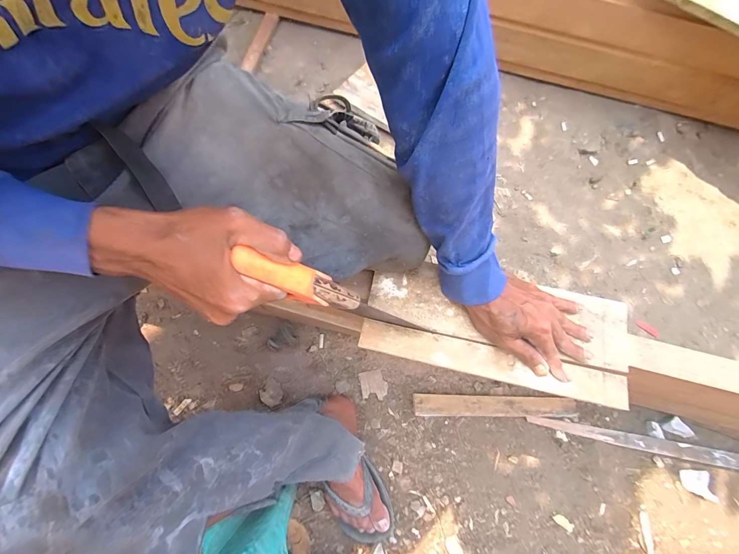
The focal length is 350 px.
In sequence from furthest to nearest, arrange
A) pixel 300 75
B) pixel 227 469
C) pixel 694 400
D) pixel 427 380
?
pixel 300 75, pixel 427 380, pixel 694 400, pixel 227 469

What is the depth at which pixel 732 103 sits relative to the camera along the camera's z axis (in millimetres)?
846

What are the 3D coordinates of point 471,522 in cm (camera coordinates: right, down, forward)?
(18.8, 45.4, 64.1)

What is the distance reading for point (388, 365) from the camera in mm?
733

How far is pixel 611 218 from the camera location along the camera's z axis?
0.87 meters

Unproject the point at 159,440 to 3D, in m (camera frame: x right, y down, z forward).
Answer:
(-0.206, 0.160, 0.340)

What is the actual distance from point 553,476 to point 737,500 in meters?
0.36

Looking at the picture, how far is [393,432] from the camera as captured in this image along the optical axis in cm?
68.3

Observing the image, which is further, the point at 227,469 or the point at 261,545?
the point at 261,545

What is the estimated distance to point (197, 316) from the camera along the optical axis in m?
0.74

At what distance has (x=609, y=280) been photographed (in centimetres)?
83.1

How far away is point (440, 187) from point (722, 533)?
887 millimetres

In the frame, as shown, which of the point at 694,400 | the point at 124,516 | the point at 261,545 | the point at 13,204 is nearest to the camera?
the point at 13,204

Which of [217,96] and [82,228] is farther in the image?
[217,96]

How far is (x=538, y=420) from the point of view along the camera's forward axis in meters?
0.71

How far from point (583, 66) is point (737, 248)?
60.4cm

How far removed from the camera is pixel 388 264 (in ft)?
1.41

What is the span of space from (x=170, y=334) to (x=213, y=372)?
11.9cm

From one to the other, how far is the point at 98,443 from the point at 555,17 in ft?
3.94

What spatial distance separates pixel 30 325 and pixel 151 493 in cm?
18.4

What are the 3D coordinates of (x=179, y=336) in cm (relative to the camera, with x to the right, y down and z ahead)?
(-39.4, 12.4, 72.2)

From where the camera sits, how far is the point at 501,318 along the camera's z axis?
41.9cm
